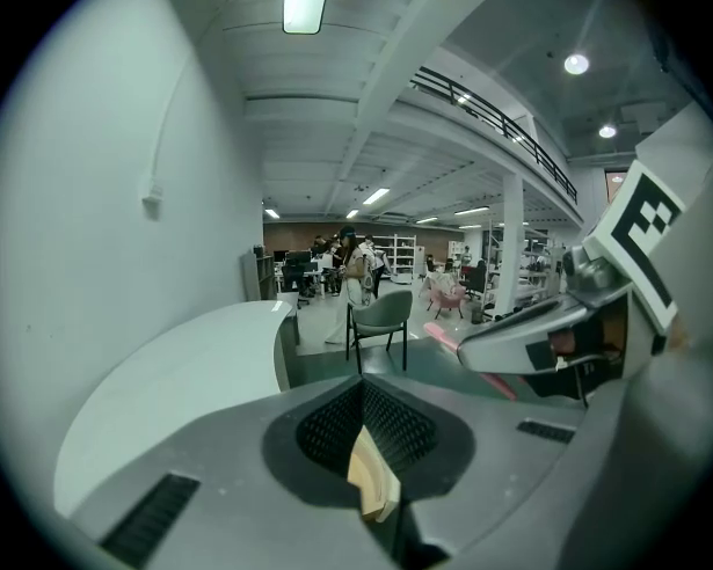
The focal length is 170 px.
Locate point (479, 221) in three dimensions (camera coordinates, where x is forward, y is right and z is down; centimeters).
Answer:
(467.3, 383.4, -200.6)

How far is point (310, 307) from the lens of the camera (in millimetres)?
4000

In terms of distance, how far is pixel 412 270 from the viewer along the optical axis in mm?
4929

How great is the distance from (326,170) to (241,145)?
197.5 centimetres

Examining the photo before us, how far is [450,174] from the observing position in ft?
9.463

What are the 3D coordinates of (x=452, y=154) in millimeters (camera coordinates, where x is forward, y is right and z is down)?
(2228, 1523, -2099)

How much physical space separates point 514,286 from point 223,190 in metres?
3.829

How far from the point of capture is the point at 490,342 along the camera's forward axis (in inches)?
4.06

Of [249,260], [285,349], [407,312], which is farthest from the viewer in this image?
[285,349]

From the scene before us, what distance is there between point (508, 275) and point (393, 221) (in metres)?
3.412

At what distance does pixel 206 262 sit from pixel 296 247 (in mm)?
4229

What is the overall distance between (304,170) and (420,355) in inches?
137.54

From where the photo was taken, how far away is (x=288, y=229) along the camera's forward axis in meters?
4.860

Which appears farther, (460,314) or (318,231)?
(318,231)

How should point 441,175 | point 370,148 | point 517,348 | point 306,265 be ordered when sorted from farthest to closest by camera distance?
point 306,265
point 441,175
point 370,148
point 517,348

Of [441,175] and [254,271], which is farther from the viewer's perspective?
[441,175]

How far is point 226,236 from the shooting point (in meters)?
1.179

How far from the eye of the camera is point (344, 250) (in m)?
2.203

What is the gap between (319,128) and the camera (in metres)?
1.742

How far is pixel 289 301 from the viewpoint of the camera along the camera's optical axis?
2.049 m

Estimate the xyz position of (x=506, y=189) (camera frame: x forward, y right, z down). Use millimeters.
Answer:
(2113, 2394, -1562)

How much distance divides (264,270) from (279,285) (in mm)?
2282

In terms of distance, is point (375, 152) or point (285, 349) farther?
point (375, 152)
